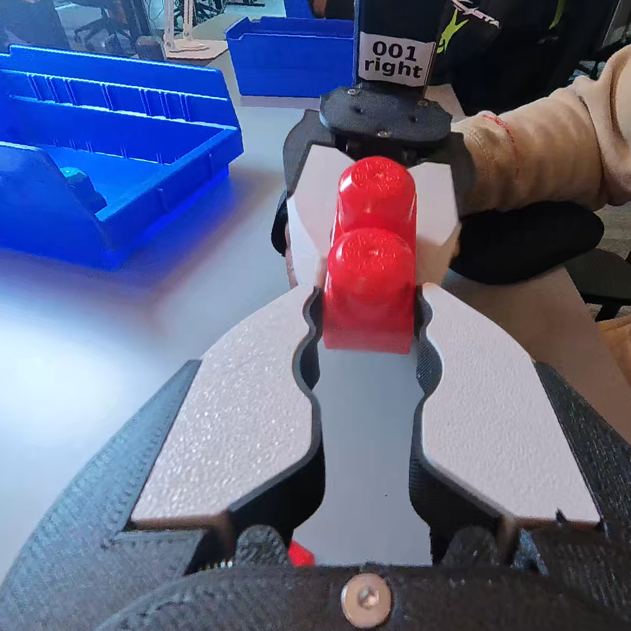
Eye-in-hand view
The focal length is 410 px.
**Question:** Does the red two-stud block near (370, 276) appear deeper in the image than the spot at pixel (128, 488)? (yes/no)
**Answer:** yes

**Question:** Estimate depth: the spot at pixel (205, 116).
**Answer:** 44.9 centimeters

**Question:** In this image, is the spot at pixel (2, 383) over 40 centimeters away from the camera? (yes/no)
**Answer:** no

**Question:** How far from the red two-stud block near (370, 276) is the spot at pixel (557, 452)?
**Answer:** 6.9 centimeters

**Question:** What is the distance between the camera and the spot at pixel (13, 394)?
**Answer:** 27.0 centimeters

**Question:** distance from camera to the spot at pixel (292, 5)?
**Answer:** 119.9 centimeters

